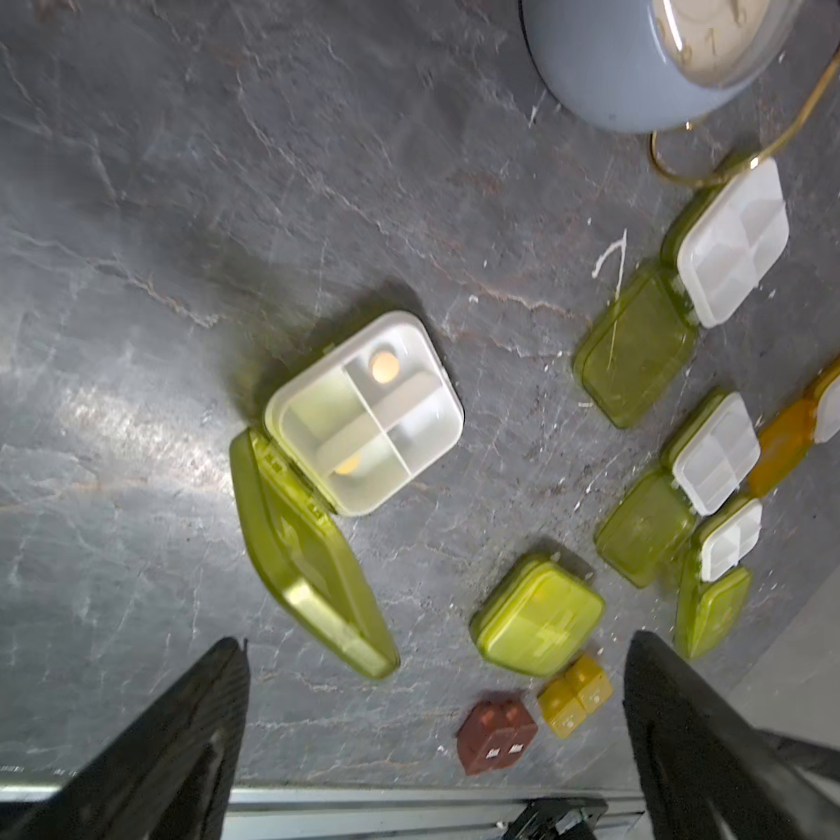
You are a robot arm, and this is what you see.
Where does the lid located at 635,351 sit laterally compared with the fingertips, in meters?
Right 0.105 meters
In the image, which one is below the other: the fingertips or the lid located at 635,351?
The fingertips
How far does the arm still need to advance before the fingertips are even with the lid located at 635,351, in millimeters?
169 millimeters
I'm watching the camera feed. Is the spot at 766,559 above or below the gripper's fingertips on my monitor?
Above
